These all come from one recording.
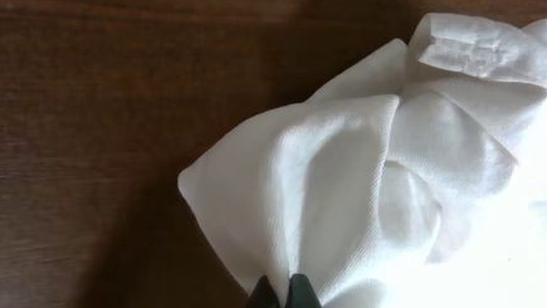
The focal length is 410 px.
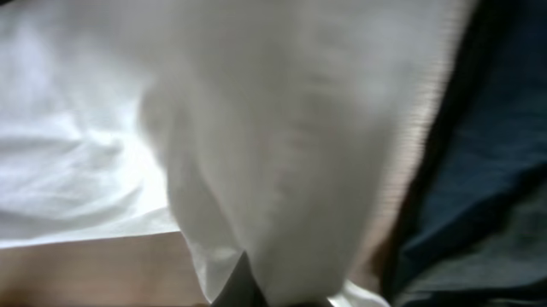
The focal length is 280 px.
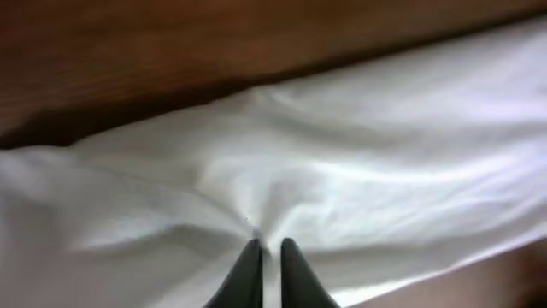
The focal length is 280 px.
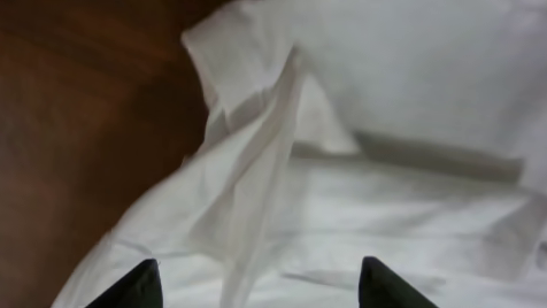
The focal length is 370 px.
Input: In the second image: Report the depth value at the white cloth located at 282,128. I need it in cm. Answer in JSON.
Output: {"estimate_cm": 15.1}
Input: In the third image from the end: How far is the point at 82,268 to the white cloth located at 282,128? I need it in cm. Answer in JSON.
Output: {"estimate_cm": 28.5}
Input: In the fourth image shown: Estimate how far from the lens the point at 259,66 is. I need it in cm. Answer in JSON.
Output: {"estimate_cm": 16.9}
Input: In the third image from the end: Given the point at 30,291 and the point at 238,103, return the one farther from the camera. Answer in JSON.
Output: {"estimate": "point at 30,291"}
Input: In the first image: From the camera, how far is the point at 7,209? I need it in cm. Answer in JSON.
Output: {"estimate_cm": 14.2}
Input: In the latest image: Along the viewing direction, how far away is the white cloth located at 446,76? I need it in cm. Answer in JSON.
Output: {"estimate_cm": 19.0}
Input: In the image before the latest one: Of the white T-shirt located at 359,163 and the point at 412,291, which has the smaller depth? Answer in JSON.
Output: {"estimate": "white T-shirt located at 359,163"}
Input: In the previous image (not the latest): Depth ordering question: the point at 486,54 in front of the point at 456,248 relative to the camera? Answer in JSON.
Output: {"estimate": true}
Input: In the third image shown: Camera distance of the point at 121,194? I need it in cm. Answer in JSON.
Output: {"estimate_cm": 11.9}
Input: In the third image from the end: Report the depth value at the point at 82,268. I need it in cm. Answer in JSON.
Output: {"estimate_cm": 29.1}
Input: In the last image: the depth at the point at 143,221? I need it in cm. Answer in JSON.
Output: {"estimate_cm": 16.9}
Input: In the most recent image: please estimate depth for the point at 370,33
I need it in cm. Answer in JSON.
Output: {"estimate_cm": 17.9}
